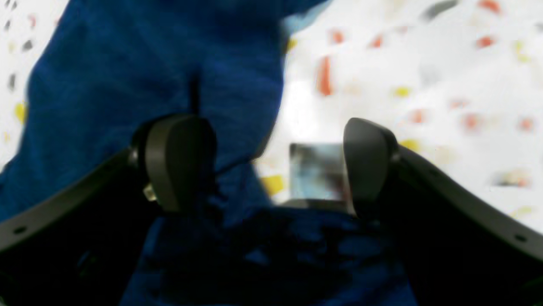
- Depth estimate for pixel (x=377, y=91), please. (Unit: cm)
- Pixel (x=377, y=91) sits 12 cm from the camera.
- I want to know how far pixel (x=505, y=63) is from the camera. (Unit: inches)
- From the viewpoint of this photo, pixel (x=505, y=63) is 5 in away.
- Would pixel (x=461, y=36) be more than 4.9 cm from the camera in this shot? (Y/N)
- Y
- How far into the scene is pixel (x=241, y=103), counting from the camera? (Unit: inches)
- The camera is separated from pixel (x=241, y=103) by 4 in.
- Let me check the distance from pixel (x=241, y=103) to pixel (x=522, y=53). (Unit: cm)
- The real-world distance between pixel (x=241, y=103) and pixel (x=522, y=53) is approximately 14 cm.
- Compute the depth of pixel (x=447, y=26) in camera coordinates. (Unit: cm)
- Seen from the camera, pixel (x=447, y=26) lies at a depth of 12 cm.
